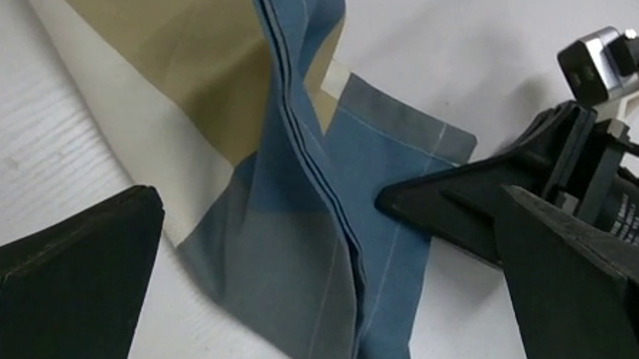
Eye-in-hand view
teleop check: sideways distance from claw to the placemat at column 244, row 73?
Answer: Left 1.8 in
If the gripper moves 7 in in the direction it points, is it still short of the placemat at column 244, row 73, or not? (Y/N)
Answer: N
